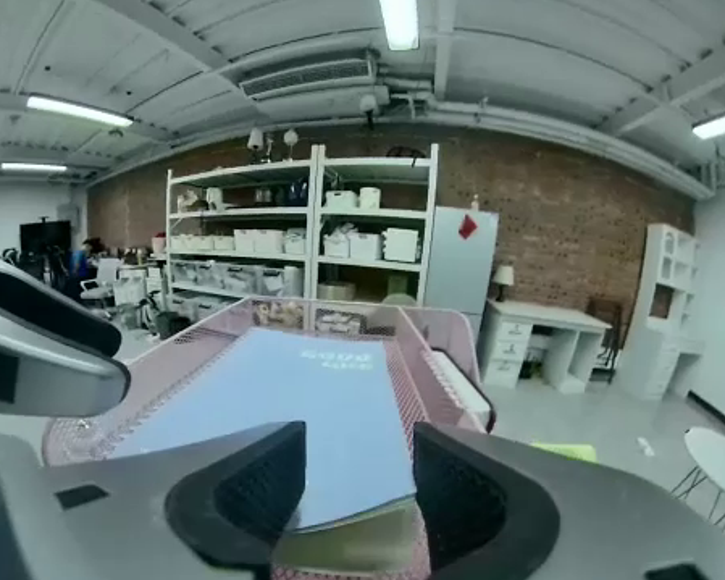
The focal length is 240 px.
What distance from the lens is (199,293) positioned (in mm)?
2626

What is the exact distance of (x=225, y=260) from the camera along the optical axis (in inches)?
99.84

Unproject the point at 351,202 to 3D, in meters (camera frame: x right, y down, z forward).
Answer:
(-0.098, -0.771, 2.084)

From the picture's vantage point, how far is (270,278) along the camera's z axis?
222.6cm

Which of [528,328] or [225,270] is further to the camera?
[225,270]

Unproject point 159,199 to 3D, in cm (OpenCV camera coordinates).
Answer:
(-341.4, -158.0, 325.8)

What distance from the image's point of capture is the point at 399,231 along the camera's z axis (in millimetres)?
1962

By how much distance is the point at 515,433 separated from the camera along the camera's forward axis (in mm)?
1475

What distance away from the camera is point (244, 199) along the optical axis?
280.5 centimetres

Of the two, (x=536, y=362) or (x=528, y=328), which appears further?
(x=536, y=362)

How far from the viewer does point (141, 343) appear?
92.63 inches

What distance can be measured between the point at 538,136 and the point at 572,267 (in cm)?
143.7

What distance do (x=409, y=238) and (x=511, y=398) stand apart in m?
1.704

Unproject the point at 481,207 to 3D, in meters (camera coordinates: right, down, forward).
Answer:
(1.252, -0.873, 2.357)

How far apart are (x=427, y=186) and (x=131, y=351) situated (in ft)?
12.731

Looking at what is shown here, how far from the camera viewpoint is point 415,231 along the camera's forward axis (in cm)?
193.4

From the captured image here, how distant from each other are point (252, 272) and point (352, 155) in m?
1.671

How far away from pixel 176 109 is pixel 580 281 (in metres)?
5.357

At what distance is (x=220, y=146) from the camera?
2.844 metres

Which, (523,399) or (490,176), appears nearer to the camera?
(523,399)

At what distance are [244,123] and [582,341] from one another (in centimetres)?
464.0
